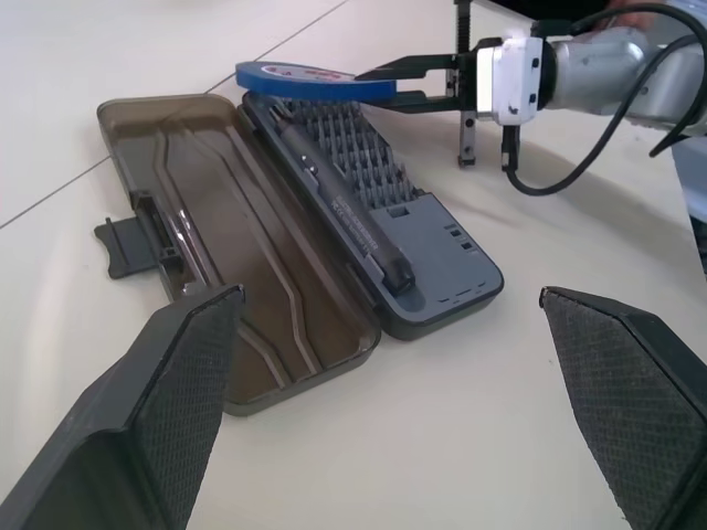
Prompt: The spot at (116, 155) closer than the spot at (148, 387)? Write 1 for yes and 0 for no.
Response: 0

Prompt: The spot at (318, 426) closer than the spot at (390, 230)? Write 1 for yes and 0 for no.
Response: 1

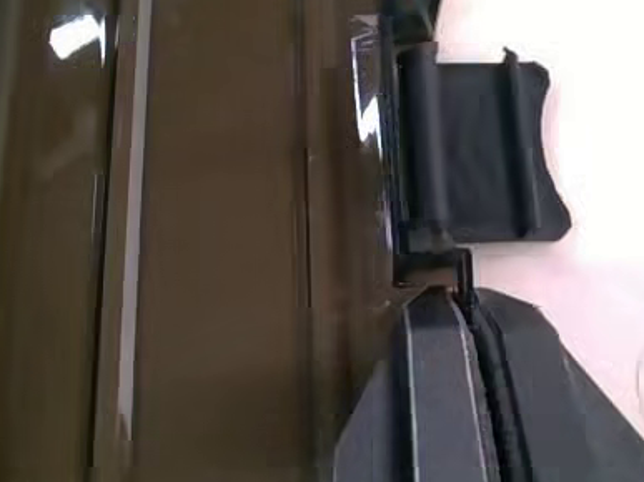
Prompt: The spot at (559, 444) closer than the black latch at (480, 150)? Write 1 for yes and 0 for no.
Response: 1

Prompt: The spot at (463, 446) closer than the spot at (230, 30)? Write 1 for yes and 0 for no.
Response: 1

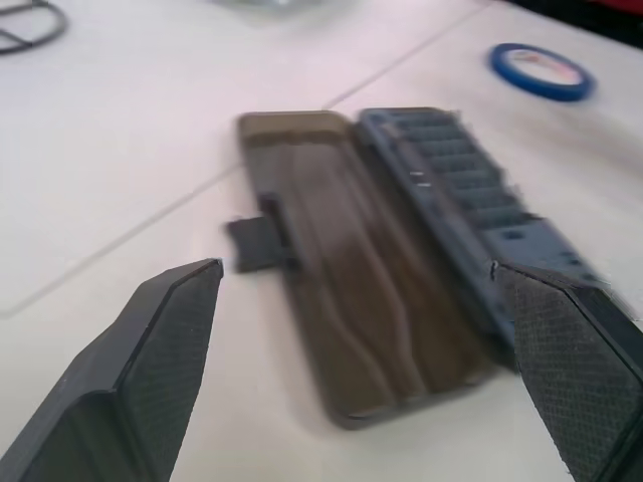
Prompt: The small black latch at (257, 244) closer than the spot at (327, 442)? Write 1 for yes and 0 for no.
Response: 0

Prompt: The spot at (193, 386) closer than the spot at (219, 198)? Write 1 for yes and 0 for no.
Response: 1

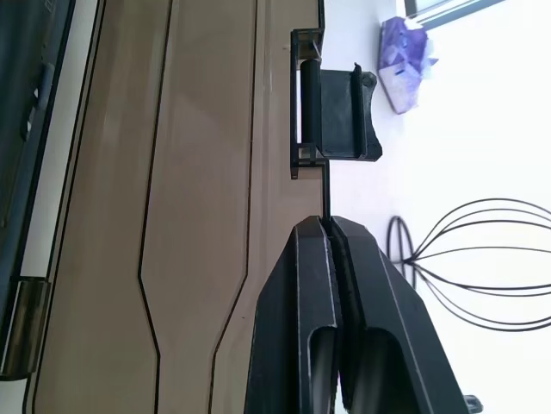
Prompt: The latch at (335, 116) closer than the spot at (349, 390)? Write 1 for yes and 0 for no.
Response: 0

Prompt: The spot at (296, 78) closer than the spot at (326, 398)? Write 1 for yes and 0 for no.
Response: 0

